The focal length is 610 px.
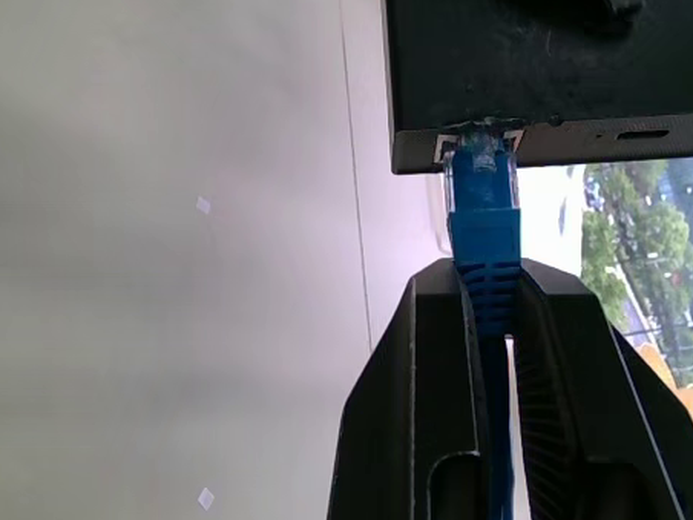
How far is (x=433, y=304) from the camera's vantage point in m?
0.079

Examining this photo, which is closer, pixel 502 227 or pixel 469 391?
pixel 469 391

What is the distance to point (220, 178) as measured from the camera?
226mm

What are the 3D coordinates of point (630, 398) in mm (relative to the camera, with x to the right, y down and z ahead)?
(30, 15, 63)

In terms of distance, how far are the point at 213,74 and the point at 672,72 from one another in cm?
18.7

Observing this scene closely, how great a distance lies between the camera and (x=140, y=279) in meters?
0.182

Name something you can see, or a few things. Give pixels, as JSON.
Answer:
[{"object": "blue Ethernet cable", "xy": [485, 207]}]

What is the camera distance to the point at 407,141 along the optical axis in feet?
0.311

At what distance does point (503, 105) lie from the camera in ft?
0.296

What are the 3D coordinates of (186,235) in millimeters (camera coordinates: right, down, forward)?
(-53, -8, 204)

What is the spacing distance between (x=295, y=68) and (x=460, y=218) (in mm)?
230

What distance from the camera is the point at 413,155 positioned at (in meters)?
0.100

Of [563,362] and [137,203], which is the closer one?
[563,362]

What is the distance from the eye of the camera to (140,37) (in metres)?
0.212

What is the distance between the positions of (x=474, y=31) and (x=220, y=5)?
195mm

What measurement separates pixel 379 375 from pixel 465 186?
0.035m

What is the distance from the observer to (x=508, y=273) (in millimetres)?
90

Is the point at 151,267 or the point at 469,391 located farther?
the point at 151,267
